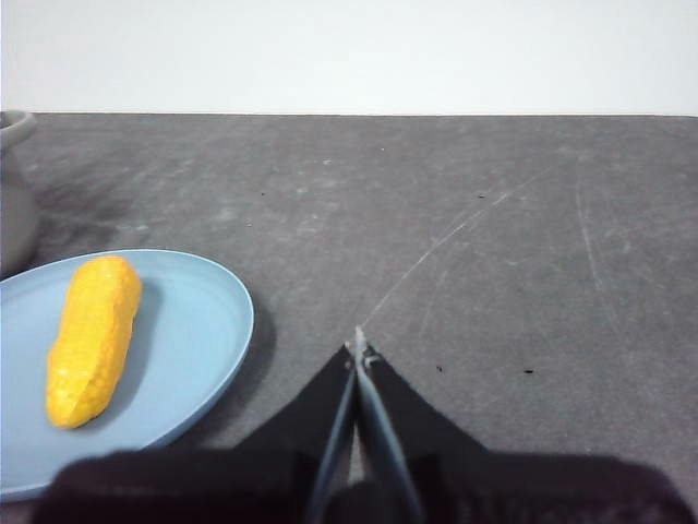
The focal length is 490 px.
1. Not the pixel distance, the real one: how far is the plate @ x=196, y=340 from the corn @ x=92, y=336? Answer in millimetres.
62 mm
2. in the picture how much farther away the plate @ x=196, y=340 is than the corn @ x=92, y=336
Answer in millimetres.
44 mm
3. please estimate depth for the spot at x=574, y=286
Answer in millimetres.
359 mm
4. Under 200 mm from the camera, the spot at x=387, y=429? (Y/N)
Y
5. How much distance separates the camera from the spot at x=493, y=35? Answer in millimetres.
657 mm
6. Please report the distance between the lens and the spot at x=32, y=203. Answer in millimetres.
380 mm
